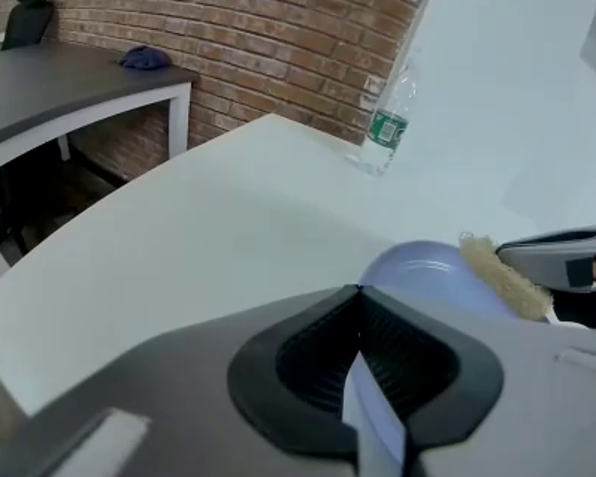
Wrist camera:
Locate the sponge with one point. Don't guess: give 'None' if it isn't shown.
501,274
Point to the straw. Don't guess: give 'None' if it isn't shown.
None
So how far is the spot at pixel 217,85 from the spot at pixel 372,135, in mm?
632 mm
